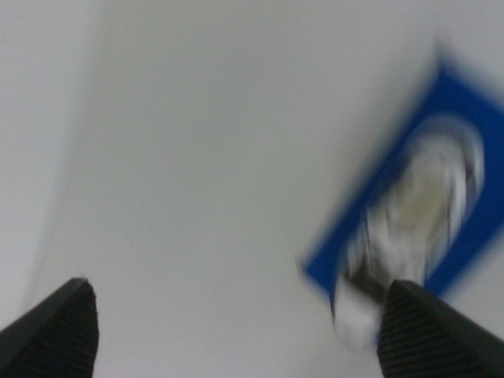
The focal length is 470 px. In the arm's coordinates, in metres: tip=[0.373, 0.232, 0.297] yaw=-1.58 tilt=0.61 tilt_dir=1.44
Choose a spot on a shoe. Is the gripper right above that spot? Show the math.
Shoe: pixel (416, 210)
Spot straight below the gripper: (426, 163)
Gap right in the image: about -0.001 m
Gap up in the image: about -0.028 m
Image right, in the arm's axes = (cos(yaw), sin(yaw)) = (cos(-1.58), sin(-1.58)) = (-0.009, -1.000)
Image up, in the arm's axes = (-sin(yaw), cos(yaw)) = (1.000, -0.009)
Move = gap right * image right + gap up * image up = -0.001 * (-0.009, -1.000) + (-0.028) * (1.000, -0.009) = (-0.028, 0.001) m
New position = tip + move = (0.373, 0.232) + (-0.028, 0.001) = (0.345, 0.233) m
Distance to move = sqrt((-0.028)^2 + 0.001^2) = 0.028 m
Lined up (within 0.02 m)? 0.028 >= 0.02, so no
